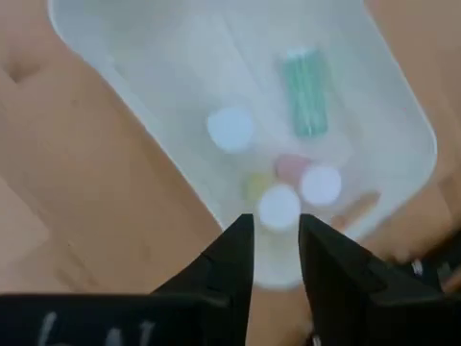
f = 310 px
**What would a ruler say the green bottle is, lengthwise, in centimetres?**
About 6.7 centimeters.

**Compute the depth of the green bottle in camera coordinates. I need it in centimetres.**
About 24.4 centimeters.

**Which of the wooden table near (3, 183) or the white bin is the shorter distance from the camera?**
The wooden table.

